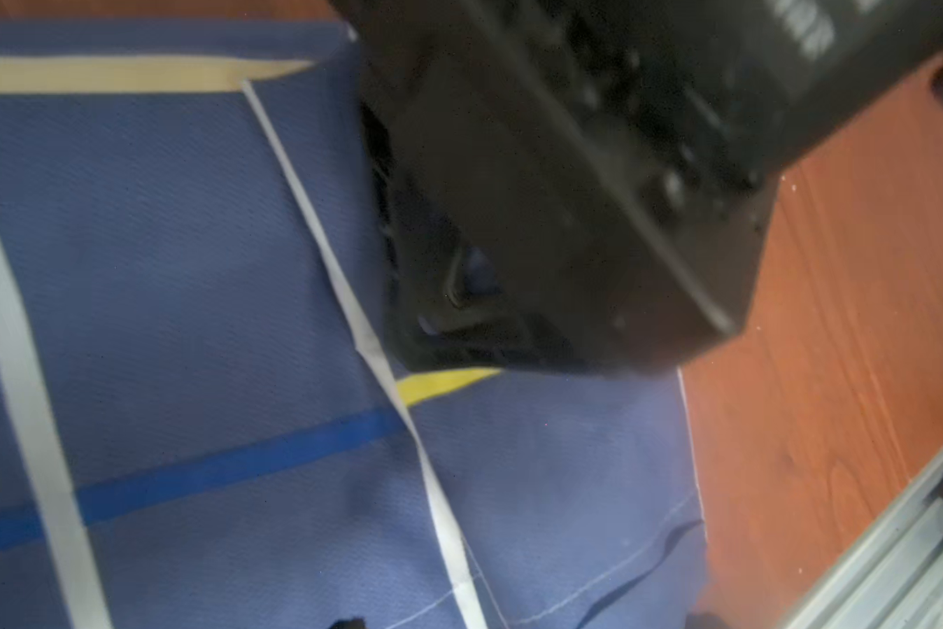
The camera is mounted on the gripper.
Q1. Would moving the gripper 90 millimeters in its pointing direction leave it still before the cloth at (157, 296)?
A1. No

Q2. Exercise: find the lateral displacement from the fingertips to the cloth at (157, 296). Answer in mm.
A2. Left 108 millimeters

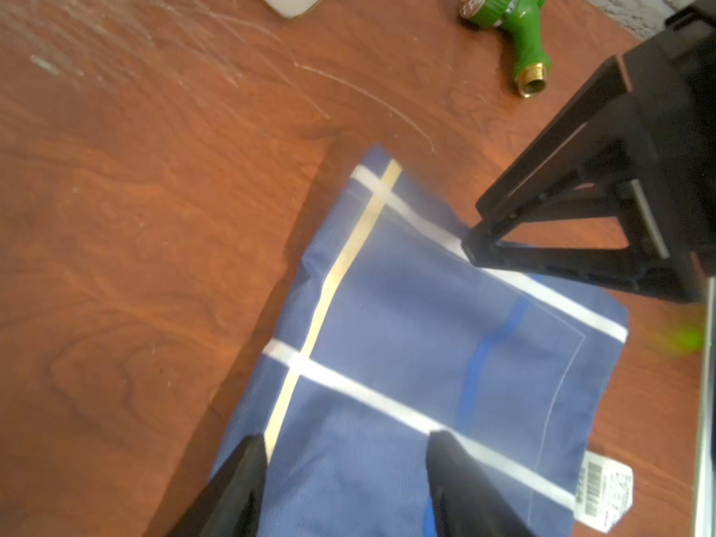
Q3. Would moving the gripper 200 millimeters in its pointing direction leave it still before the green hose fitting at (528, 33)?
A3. Yes

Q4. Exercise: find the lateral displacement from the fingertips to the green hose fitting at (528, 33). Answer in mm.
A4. Right 145 millimeters

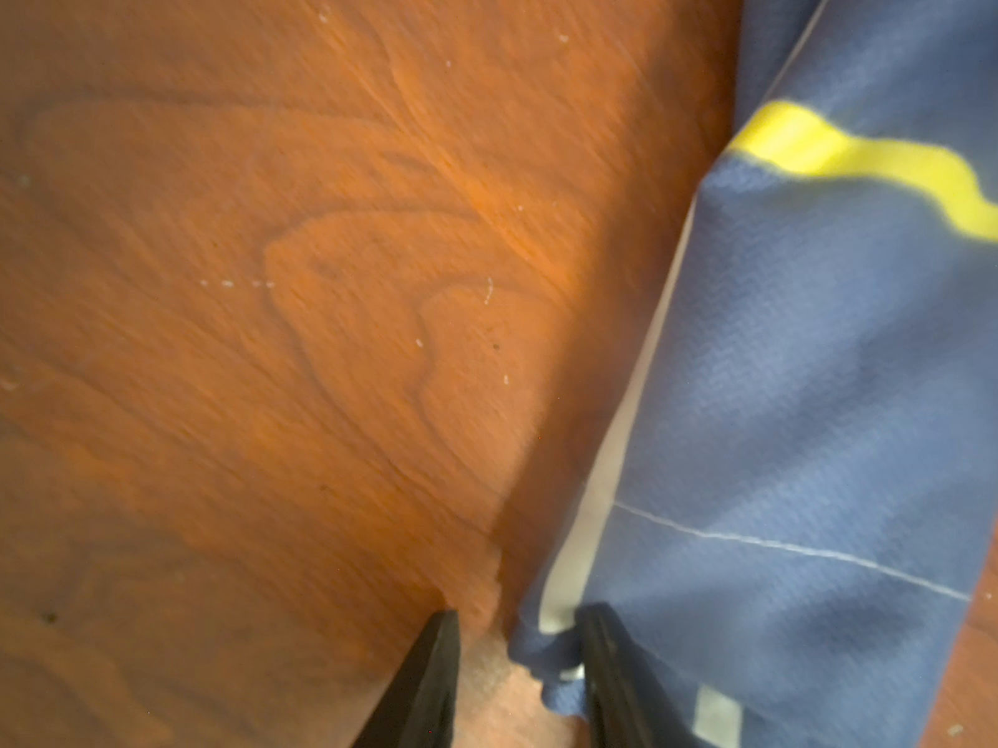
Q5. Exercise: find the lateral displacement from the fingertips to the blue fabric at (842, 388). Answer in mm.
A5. Right 63 millimeters

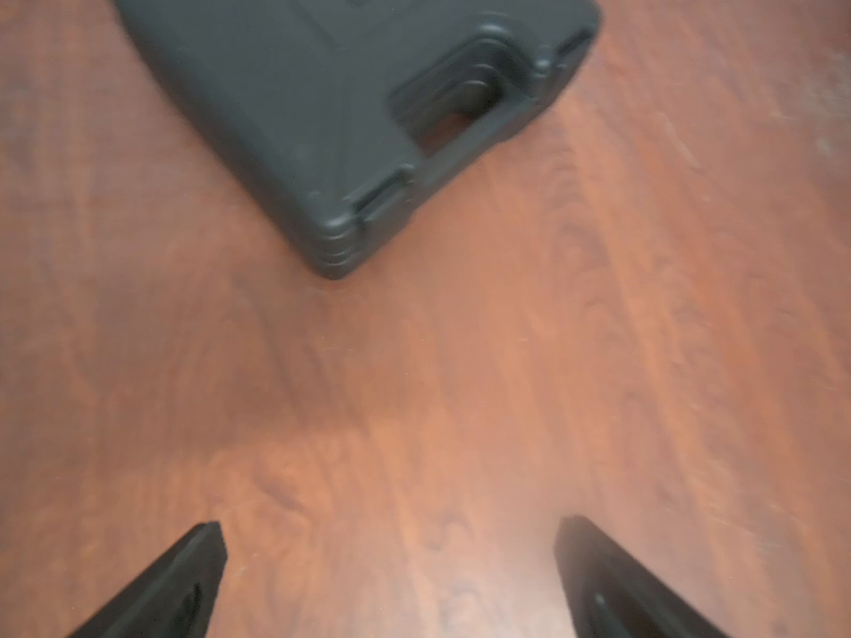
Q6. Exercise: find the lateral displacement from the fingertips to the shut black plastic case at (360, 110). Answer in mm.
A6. Left 18 millimeters

